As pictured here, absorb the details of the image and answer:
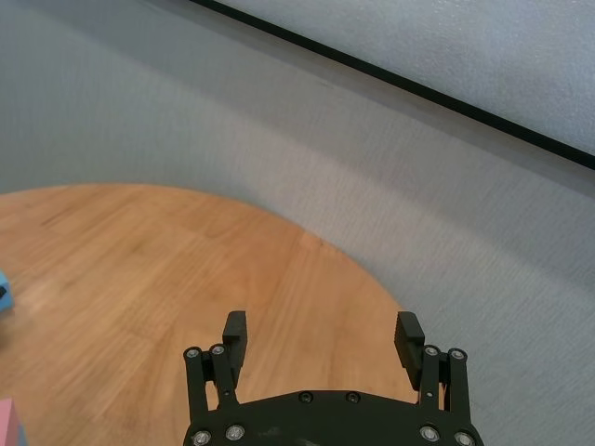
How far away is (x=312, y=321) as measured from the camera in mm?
411

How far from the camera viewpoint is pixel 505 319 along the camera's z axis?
0.463 m

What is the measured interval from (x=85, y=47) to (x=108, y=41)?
6.5 cm

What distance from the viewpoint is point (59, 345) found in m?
0.305

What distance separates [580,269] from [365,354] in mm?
256

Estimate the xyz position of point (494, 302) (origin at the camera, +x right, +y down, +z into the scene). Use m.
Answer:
(0.249, 0.098, 0.462)

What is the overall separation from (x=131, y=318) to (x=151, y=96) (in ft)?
1.355

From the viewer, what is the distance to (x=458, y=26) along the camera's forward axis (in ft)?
1.158

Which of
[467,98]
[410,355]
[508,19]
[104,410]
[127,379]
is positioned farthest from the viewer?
[467,98]

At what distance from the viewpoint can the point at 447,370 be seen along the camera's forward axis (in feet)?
0.446

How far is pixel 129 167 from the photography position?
70.6 cm

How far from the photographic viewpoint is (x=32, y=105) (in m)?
0.782

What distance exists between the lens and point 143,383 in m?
0.300

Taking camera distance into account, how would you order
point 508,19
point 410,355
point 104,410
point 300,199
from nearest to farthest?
point 410,355 < point 104,410 < point 508,19 < point 300,199

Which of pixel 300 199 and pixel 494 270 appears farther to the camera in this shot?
pixel 300 199

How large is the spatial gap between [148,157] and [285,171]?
0.291 m

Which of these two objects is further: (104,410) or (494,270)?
(494,270)

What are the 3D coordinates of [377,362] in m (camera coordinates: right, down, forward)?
(0.085, 0.146, 0.387)

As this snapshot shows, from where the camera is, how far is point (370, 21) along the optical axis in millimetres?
390

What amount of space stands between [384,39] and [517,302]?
34.9 cm

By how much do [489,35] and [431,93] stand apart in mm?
70

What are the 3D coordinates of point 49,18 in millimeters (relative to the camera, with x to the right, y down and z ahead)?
(-445, -372, 652)

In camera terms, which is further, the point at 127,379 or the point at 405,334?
the point at 127,379
